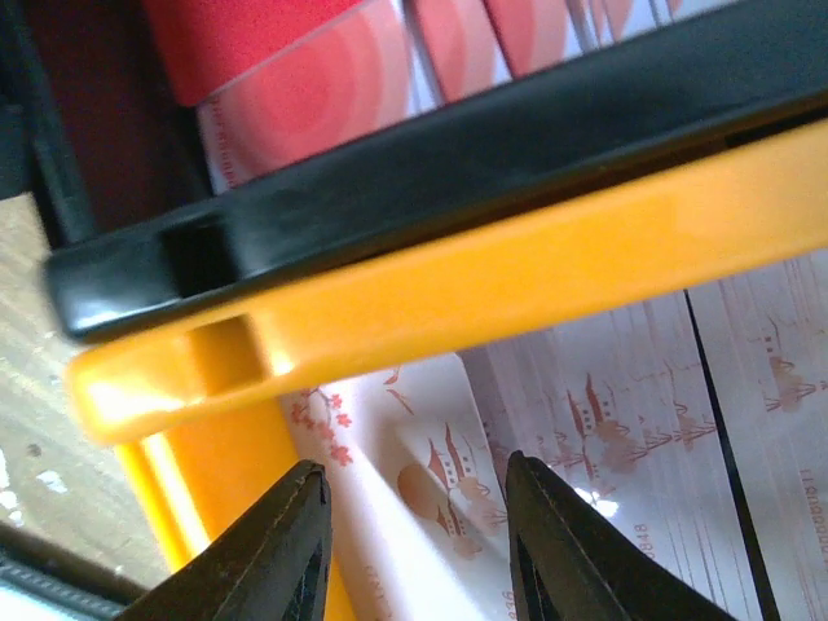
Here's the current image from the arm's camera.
Q1. How should I move — left/right, up/down — so the gripper aims at the red card at pixel (211,39)? No need to be exact.
A1. Correction is 2 in left and 3 in up.

Q2. how far do I still have to push forward to be even with the red card at pixel (211,39)
No need to be exact.
A2. 2 in along the approach axis.

